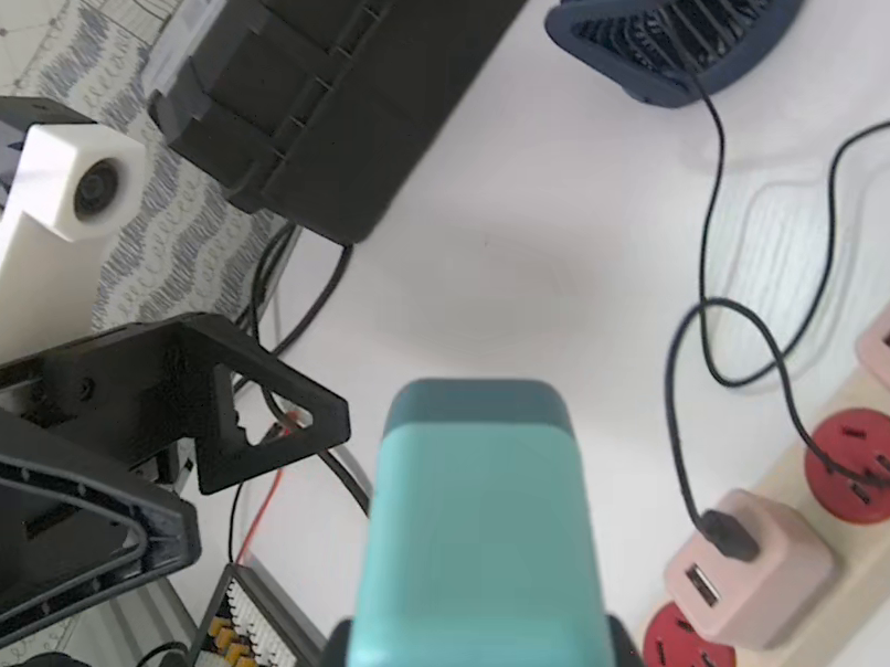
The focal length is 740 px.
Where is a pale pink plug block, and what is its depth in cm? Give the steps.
Pixel: (741, 599)
Endpoints: (698, 632), (799, 513)
Size in the image = sqrt((799 - 698)^2 + (632 - 513)^2) = 156 px
True size ≈ 5.2 cm
Distance = focal length * true size / size in the image = 740 * 5.2 / 156 = 24.7 cm
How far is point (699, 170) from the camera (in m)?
0.407
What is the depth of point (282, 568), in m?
0.517
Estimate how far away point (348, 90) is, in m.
0.553
